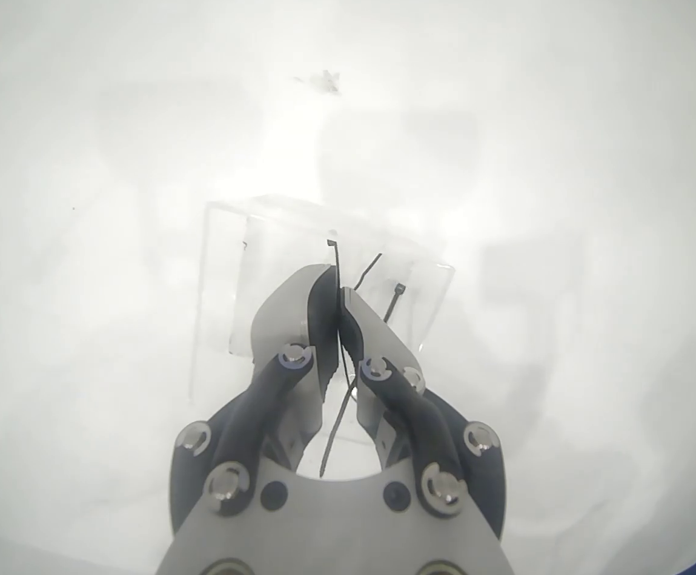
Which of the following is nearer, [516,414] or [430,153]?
[430,153]

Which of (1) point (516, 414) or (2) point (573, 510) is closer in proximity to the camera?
(1) point (516, 414)

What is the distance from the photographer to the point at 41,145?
0.435 ft

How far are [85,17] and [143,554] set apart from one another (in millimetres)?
399

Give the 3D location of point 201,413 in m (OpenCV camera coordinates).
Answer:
(-0.097, 0.083, 0.185)

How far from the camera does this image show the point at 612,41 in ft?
0.403

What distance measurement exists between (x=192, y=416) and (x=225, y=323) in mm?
77

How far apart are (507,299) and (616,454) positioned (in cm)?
16.5

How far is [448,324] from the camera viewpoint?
0.166 metres

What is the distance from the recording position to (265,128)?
13.4 centimetres

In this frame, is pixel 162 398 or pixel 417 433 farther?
pixel 162 398

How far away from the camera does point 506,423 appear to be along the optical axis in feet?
0.622

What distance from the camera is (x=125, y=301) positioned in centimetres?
15.9

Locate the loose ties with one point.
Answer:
(395,299)

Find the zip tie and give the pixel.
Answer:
(336, 262)

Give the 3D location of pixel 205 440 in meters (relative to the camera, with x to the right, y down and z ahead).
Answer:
(-0.037, 0.039, 0.072)

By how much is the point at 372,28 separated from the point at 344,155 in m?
0.053

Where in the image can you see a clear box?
(218, 266)

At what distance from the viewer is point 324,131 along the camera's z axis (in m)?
0.135

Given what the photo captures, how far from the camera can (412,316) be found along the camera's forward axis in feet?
0.540
